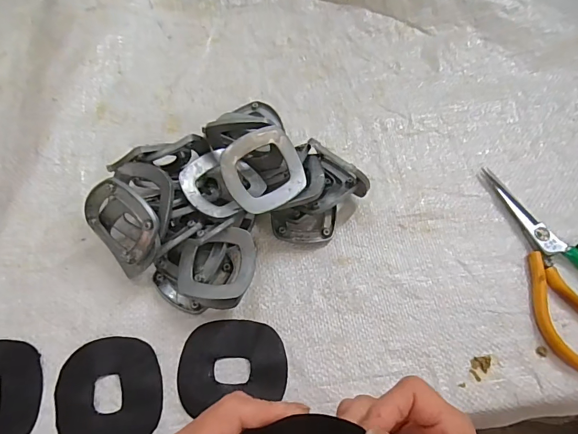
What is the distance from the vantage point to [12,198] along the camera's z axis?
0.35 meters

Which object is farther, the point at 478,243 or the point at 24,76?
the point at 24,76

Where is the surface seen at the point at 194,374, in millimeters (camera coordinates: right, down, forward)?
(-72, 121, 292)

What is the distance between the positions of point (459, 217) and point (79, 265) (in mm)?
335

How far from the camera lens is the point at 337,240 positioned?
0.35 metres

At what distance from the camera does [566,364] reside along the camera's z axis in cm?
30.2

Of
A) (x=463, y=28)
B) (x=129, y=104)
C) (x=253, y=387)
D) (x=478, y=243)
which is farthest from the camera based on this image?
(x=463, y=28)

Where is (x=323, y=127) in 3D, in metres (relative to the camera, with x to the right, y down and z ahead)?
(0.033, -0.086, 0.405)

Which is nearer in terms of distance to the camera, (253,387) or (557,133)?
(253,387)

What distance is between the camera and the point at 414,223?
1.174ft

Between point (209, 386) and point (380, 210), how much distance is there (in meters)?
0.21

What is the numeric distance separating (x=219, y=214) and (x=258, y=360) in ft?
0.38

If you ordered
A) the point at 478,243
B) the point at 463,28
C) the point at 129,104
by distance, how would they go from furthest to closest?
the point at 463,28
the point at 129,104
the point at 478,243

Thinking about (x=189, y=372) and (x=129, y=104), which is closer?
(x=189, y=372)

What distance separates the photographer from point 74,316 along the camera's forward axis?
0.31 metres

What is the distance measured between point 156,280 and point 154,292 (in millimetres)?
11

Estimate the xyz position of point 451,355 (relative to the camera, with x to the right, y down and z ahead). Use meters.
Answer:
(0.128, 0.110, 0.307)

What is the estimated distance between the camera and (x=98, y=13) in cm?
43.8

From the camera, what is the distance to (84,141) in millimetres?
381

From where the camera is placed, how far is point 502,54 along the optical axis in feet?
1.49

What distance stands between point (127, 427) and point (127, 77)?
13.02 inches

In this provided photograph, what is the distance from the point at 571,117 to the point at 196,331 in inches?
16.46

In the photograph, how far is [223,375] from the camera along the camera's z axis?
29.2 centimetres
